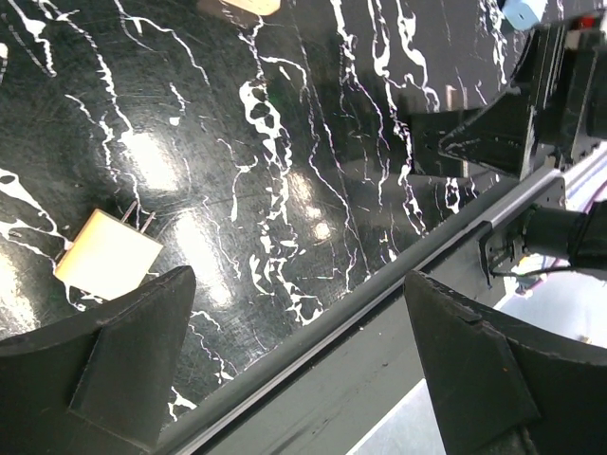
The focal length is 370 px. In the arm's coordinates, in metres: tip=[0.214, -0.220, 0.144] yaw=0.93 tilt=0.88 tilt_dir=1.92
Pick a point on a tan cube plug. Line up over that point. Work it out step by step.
Tan cube plug: at (104, 258)
Going straight down, the gripper lands at: (196, 230)
Error right in the image ≈ -0.061 m
Error up in the image ≈ -0.007 m
Image right, in the arm's axes = (cos(yaw), sin(yaw)) = (cos(0.93), sin(0.93)) = (0.598, 0.802)
Image up, in the arm's axes = (-sin(yaw), cos(yaw)) = (-0.802, 0.598)
Move = error right * image right + error up * image up = -0.061 * (0.598, 0.802) + (-0.007) * (-0.802, 0.598) = (-0.031, -0.053) m
Target = tip + move = (0.214, -0.220) + (-0.031, -0.053) = (0.183, -0.273) m
Length of the move = sqrt((-0.031)^2 + (-0.053)^2) = 0.061 m
Lined up before moving (within 0.02 m)? 0.061 >= 0.02, so no
